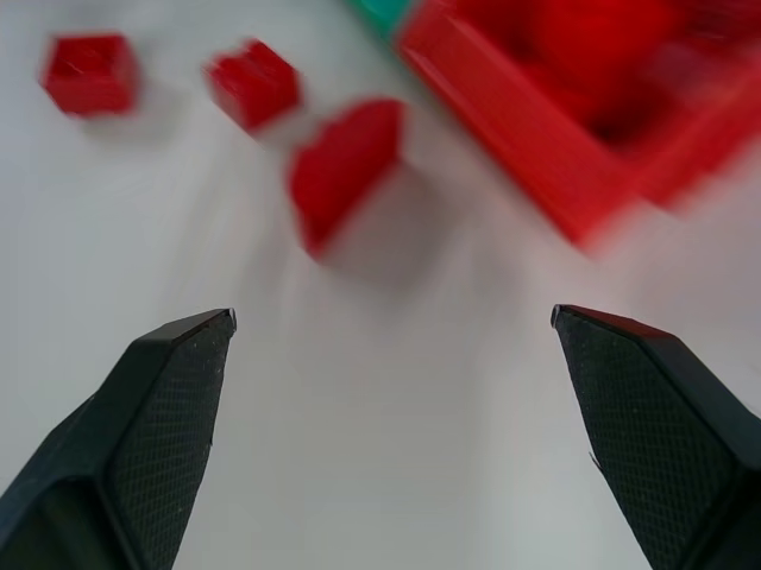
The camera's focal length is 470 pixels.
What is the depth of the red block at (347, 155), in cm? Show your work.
Actual span ≈ 5.8 cm
Edges: (296, 218), (394, 101)
Span in pixels = √((394 − 296)² + (218 − 101)²) = 153 px
Distance = focal length × actual span / span in pixels = 470 × 5.8 / 153 = 17.8 cm
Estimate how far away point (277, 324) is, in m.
0.175
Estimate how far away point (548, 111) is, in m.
0.153
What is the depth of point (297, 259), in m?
0.189
